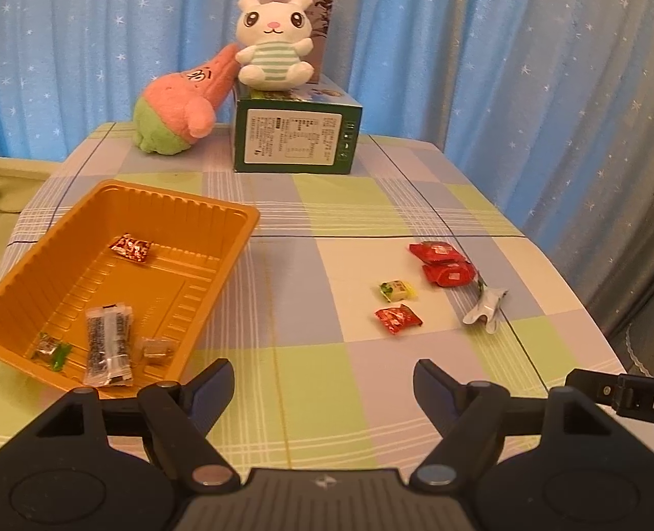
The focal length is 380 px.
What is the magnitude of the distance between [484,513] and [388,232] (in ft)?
1.672

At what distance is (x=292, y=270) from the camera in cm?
45.2

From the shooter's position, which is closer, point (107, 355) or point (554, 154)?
point (107, 355)

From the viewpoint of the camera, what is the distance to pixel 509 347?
16.10 inches

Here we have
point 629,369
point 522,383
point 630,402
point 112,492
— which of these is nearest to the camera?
point 112,492

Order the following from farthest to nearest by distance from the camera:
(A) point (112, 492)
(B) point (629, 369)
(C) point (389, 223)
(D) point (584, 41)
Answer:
1. (B) point (629, 369)
2. (D) point (584, 41)
3. (C) point (389, 223)
4. (A) point (112, 492)

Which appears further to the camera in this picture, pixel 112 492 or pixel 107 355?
pixel 107 355

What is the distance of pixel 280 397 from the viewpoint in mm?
319

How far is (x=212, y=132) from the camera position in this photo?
2.353 feet

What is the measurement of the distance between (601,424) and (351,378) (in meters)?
0.295

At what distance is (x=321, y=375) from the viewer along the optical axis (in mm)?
347

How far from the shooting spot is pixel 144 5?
2.283ft

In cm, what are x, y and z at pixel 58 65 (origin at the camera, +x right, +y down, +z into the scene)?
(-80.7, -60.7, 81.6)

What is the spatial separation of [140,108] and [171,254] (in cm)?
33.5

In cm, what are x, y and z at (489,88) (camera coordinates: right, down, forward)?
(42.7, -46.7, 85.9)

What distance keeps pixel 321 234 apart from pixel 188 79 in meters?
0.391

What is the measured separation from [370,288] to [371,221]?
143 mm

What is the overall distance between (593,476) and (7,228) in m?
1.326

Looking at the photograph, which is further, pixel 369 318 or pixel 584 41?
pixel 584 41

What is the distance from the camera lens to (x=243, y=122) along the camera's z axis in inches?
21.98

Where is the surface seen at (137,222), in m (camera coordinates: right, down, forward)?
(-0.233, -0.053, 0.427)

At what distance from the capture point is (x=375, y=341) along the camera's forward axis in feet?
1.275

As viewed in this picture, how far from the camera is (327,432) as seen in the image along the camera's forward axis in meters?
0.300
